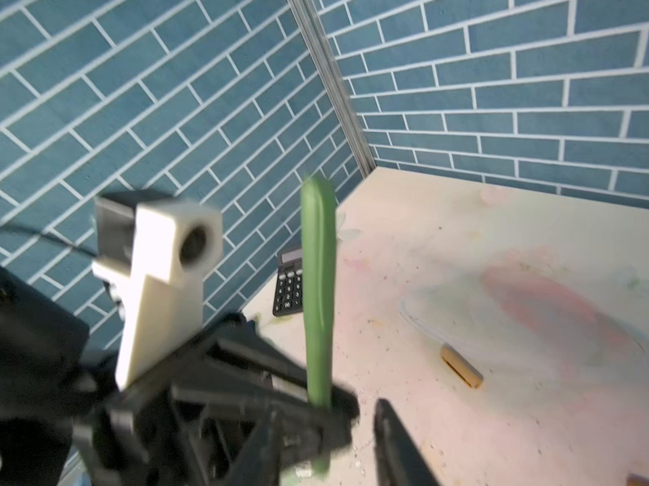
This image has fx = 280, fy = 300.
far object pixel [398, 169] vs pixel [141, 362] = Pixel [398, 169]
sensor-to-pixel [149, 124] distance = 495 mm
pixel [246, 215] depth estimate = 644 mm
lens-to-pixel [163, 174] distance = 527 mm
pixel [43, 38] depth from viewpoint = 401 mm
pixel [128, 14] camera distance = 444 mm
